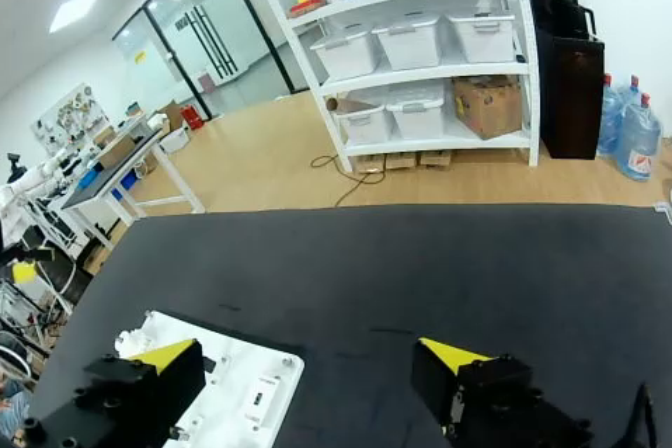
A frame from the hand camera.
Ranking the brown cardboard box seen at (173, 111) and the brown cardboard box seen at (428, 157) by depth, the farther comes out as the brown cardboard box seen at (173, 111).
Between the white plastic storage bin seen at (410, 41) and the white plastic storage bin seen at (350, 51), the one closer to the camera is the white plastic storage bin seen at (410, 41).
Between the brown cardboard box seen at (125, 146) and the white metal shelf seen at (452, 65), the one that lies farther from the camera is the brown cardboard box.
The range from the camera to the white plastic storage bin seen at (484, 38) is 884 millimeters.
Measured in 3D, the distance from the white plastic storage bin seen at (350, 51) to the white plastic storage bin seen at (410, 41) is 313 millimeters.
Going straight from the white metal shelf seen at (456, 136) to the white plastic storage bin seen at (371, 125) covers 459 millimeters.
